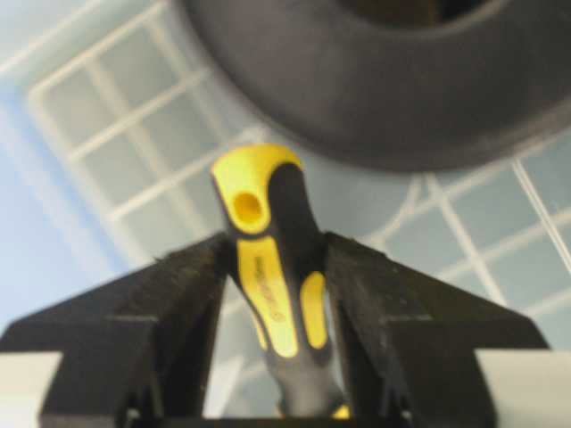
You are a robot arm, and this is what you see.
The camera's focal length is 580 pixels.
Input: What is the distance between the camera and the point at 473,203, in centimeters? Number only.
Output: 18.7
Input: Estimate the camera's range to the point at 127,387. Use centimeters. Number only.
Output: 7.6
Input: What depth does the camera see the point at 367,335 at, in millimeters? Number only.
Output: 105
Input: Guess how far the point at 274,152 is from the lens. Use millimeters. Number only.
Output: 133
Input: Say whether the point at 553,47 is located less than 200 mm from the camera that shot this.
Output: Yep.
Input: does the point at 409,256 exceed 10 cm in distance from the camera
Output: Yep.
